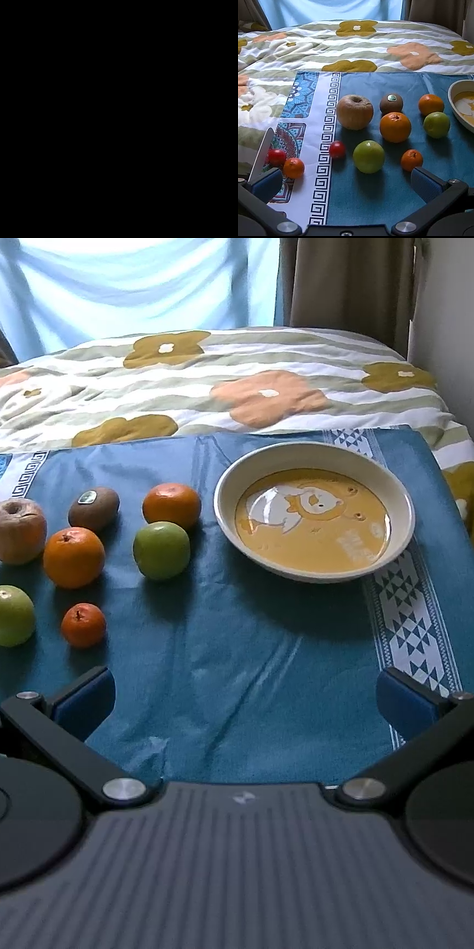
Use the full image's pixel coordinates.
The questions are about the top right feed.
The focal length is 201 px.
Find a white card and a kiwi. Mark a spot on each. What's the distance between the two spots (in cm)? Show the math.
White card: at (262, 152), depth ≈ 35.5 cm
Kiwi: at (391, 103), depth ≈ 42.3 cm
Offset across the image ≈ 27.3 cm
Depth offset = 42.3 - 35.5 = 6.8 cm
Total distance = √(offset across the image² + depth offset²) = √(27.3² + 6.8²) = 28.1 cm
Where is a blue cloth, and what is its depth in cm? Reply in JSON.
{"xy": [403, 195], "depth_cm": 31.5}
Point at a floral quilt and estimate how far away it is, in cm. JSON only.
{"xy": [323, 50], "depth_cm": 112.1}
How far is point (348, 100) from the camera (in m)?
0.39
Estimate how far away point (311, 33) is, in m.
1.27
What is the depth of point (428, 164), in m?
0.35
